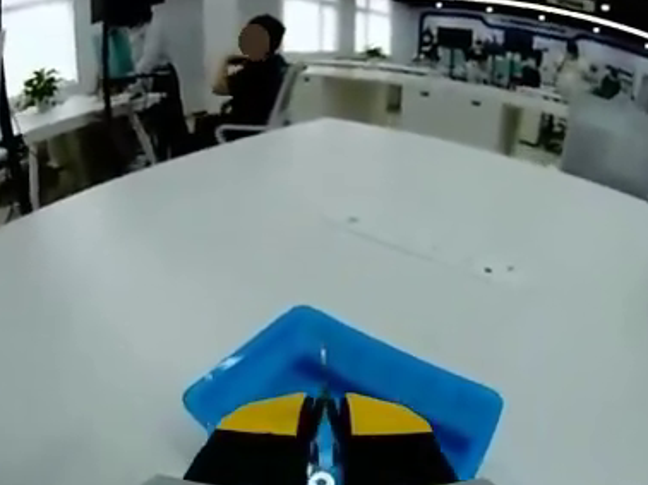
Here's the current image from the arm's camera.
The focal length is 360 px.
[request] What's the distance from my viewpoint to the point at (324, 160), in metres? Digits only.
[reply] 0.750
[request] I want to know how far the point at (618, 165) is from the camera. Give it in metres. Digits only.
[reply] 1.086
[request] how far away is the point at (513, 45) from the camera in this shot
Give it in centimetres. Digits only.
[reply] 400.7
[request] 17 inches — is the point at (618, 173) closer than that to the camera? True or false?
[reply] false
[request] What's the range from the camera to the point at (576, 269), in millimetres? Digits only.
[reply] 406
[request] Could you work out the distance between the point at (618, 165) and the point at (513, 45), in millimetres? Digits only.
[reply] 4066
